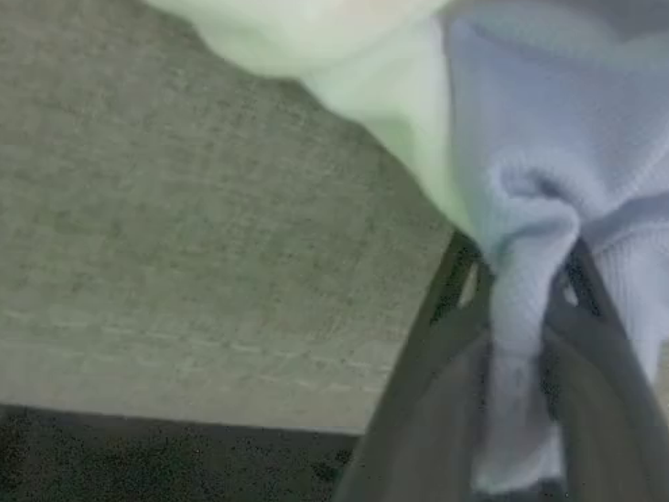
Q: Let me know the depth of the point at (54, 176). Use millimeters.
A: Looks like 100 mm.
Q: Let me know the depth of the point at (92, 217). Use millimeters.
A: Looks like 104 mm.
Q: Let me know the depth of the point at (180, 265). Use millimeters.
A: Looks like 110 mm.
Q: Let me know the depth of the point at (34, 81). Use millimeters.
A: Looks like 94 mm.
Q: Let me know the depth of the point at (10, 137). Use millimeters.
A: Looks like 96 mm.
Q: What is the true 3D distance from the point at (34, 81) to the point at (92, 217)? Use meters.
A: About 0.020 m apart.
